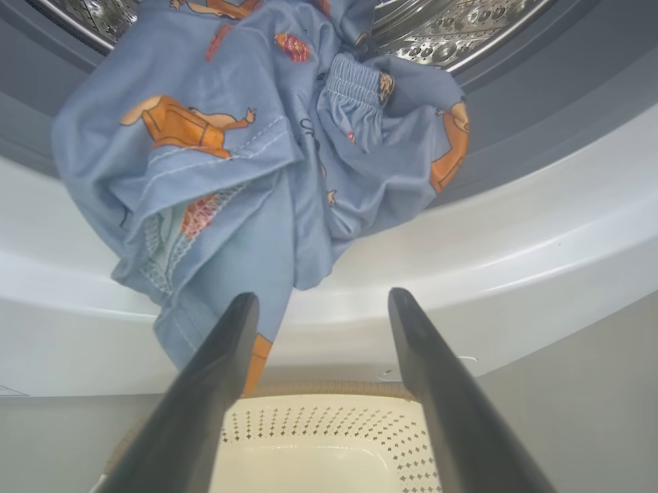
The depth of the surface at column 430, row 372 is 75 millimeters.
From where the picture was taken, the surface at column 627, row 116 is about 139 millimeters away.
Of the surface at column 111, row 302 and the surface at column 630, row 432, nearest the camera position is the surface at column 111, row 302.
